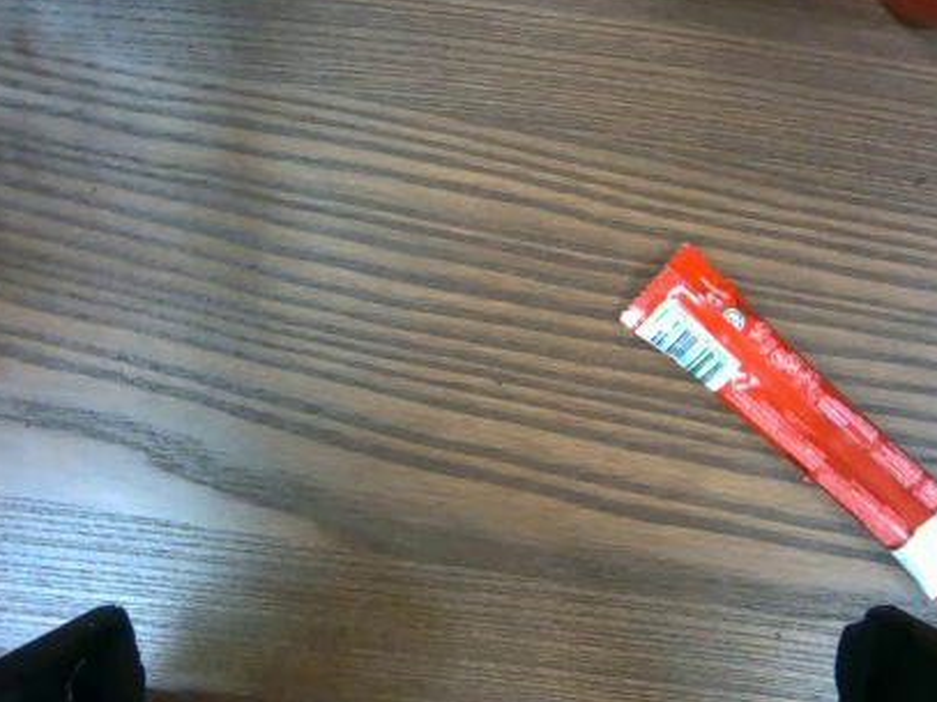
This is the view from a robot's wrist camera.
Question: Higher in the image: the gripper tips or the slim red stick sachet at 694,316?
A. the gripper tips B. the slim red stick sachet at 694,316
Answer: B. the slim red stick sachet at 694,316

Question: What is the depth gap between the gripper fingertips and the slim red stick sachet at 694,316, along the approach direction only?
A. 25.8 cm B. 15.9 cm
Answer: B. 15.9 cm

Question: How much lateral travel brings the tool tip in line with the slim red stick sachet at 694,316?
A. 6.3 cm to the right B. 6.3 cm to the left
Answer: A. 6.3 cm to the right

